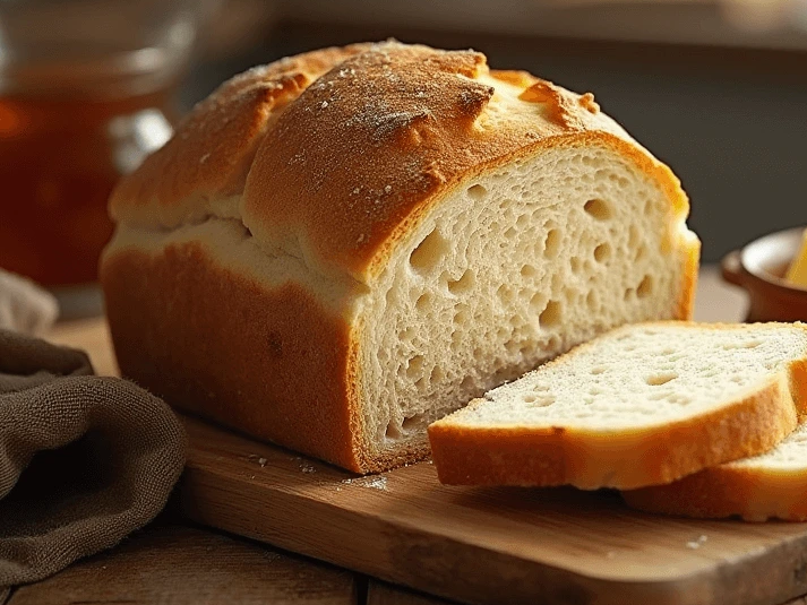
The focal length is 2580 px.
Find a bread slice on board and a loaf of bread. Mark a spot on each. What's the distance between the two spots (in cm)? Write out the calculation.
Bread slice on board: pixel (636, 408), depth ≈ 82.0 cm
Loaf of bread: pixel (384, 245), depth ≈ 83.3 cm
Offset in the image plane ≈ 9.6 cm
Depth offset = 83.3 − 82.0 = 1.3 cm
Distance = √(offset in the image plane² + depth offset²) = √(9.6² + 1.3²) = 9.7 cm
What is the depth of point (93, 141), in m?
1.026
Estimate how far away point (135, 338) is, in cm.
95.2
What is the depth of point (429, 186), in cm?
83.6
